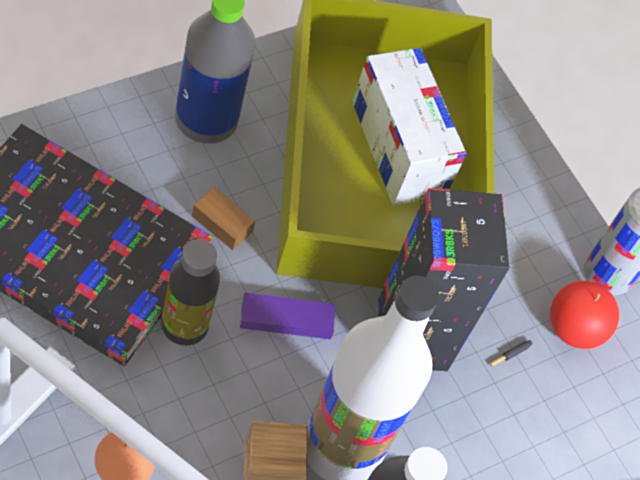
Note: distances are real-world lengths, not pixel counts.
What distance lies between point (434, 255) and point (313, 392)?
0.221m

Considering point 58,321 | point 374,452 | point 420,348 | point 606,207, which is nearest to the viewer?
point 420,348

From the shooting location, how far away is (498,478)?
4.331 feet

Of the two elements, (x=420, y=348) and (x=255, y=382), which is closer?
(x=420, y=348)

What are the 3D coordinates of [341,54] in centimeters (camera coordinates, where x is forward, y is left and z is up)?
(153.5, -2.3, 20.1)

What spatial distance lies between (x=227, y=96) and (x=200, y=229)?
0.133 metres

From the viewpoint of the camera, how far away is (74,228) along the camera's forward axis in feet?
4.407

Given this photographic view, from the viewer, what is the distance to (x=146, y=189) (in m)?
1.410

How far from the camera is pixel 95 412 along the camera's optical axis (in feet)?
3.528

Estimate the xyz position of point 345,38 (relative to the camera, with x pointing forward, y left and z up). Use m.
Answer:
(1.531, -0.027, 0.217)

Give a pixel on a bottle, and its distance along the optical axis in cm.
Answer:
(191, 294), 124.8 cm

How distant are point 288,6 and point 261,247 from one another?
1.362 meters

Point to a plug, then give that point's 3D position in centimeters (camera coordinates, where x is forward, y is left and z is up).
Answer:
(513, 352), at (138.1, -18.8, -10.9)

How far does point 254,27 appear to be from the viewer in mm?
2645

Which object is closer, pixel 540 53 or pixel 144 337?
pixel 144 337

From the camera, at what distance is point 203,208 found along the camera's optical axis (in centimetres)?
138.5

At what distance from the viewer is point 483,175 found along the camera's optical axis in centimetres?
141.3

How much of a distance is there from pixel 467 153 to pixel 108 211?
1.276ft

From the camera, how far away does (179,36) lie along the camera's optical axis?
2.604 metres
